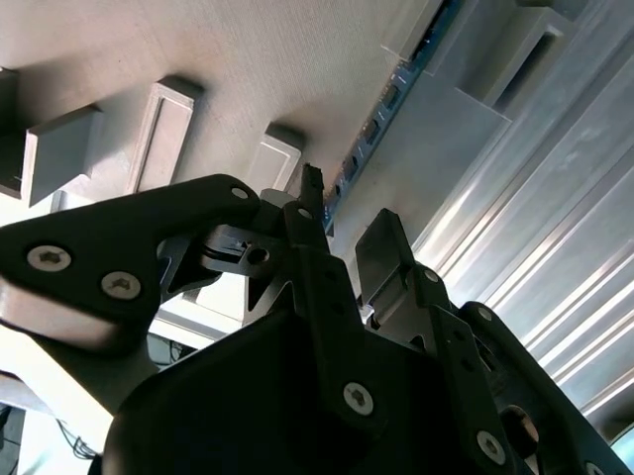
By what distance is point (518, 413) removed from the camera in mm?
99

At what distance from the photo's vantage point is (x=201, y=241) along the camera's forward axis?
0.350ft

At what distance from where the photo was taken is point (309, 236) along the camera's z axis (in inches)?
4.37

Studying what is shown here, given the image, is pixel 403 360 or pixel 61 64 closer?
pixel 403 360

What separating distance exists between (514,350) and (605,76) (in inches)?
5.17

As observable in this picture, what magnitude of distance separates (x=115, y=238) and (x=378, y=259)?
94 mm

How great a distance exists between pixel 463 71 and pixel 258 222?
0.109 metres

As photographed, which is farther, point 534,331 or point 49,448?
point 49,448

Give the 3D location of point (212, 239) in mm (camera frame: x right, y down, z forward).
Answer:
(-28, 2, 107)

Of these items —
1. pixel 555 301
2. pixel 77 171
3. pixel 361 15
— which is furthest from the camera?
pixel 555 301

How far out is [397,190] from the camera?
0.187 metres

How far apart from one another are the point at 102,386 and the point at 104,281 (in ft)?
0.057

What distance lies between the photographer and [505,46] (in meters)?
0.143

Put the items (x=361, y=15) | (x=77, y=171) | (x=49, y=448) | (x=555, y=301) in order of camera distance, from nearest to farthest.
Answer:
1. (x=361, y=15)
2. (x=77, y=171)
3. (x=555, y=301)
4. (x=49, y=448)

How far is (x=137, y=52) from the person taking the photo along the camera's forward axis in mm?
158

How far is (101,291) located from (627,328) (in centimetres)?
28.5

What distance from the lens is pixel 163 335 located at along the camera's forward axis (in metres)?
0.249

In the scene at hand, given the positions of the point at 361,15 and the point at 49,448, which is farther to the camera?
the point at 49,448

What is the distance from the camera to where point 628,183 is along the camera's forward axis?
7.42 inches

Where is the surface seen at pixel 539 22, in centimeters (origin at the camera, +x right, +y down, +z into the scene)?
(7.4, -7.0, 12.9)

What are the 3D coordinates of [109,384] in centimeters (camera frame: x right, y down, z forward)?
(-3.4, 2.5, 6.4)

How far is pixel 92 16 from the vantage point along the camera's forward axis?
0.152m

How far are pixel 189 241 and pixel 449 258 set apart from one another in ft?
0.510
